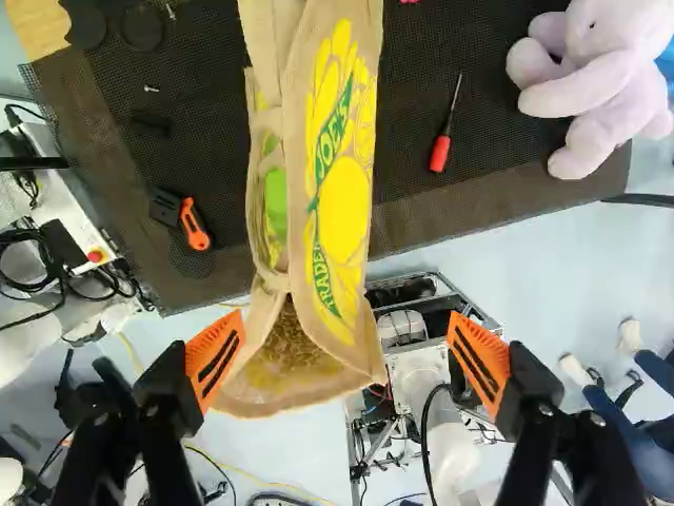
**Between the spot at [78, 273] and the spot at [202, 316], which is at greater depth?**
spot at [202, 316]

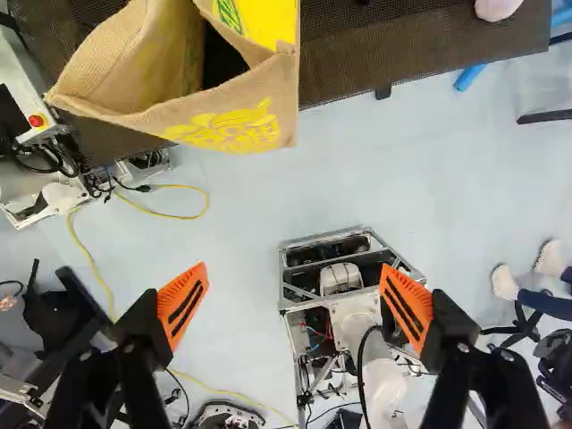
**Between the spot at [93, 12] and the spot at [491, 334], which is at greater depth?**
spot at [491, 334]

